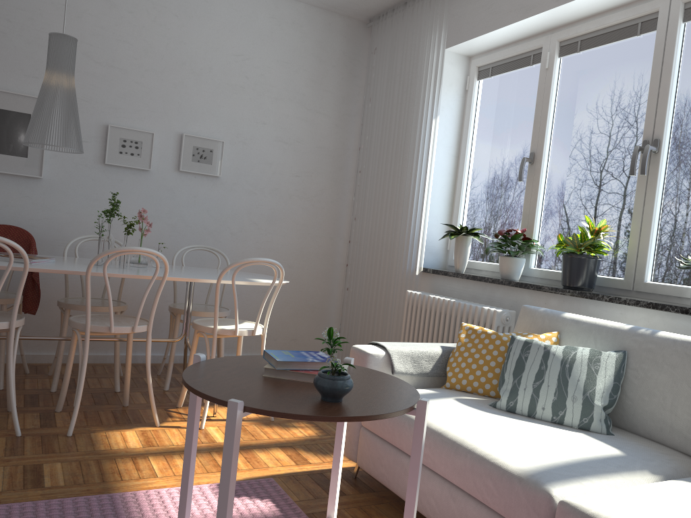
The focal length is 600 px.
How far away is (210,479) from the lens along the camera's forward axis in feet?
8.23

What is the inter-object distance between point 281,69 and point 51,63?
201 centimetres

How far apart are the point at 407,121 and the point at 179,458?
9.12 ft

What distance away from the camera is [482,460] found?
1881 millimetres

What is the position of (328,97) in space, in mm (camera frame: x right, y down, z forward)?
(-142, -1422, 4943)

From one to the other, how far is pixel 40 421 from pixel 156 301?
811 mm

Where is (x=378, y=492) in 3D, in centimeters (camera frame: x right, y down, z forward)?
(14, 96, 256)

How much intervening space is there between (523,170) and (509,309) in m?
0.97

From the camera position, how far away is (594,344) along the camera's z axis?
2446 mm

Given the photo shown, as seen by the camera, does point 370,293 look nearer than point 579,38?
No

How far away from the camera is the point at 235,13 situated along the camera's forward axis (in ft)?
14.8

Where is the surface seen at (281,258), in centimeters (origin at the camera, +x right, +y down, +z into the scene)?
(-52, -9, 488)

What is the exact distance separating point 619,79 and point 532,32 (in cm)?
72

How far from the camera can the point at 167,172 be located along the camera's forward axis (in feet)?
14.4

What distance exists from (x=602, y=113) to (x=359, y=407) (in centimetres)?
259

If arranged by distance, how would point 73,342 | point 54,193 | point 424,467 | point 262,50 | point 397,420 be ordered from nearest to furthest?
point 424,467 → point 397,420 → point 73,342 → point 54,193 → point 262,50

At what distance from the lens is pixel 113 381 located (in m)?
3.84

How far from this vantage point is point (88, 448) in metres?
2.70

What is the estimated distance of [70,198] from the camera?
13.5 feet

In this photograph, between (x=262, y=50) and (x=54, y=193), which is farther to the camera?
(x=262, y=50)

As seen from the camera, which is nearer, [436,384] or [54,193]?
[436,384]

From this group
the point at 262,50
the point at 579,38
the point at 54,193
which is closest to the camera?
the point at 579,38

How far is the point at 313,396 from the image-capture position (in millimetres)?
1431
